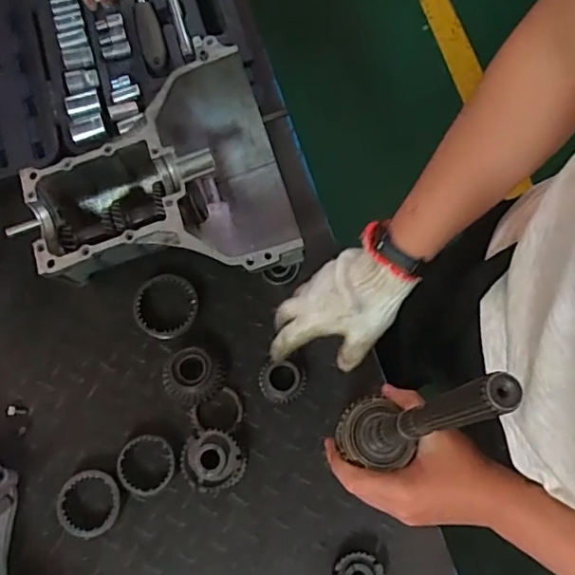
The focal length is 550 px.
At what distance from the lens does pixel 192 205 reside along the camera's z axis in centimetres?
66.0

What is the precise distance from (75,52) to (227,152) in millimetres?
262

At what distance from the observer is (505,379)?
0.250 meters

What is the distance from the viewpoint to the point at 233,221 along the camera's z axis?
29.06 inches

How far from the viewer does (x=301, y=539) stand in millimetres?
629

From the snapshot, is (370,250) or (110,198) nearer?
(370,250)

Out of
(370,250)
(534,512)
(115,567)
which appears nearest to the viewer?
(534,512)

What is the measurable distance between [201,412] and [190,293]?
5.80 inches

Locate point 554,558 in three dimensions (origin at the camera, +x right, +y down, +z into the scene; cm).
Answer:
(19.6, 19.9, 40.5)

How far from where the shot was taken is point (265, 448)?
661mm

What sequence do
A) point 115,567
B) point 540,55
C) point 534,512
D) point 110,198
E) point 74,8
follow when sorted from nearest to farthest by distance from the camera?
1. point 540,55
2. point 534,512
3. point 115,567
4. point 110,198
5. point 74,8

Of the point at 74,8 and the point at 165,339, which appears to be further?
the point at 74,8

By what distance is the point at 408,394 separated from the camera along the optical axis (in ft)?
1.532

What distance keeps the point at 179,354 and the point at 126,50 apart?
0.448m

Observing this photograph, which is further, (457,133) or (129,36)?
(129,36)

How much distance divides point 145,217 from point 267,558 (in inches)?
16.79

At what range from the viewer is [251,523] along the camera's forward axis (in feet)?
2.092

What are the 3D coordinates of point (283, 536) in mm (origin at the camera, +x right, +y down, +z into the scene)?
(-5, 286, 632)

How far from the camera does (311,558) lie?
2.044 ft

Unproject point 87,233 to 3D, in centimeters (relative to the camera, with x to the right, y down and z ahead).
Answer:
(-24.7, -6.6, 68.1)

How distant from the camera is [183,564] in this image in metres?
0.625

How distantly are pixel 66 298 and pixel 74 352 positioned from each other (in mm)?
76

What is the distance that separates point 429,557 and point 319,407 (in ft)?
0.672
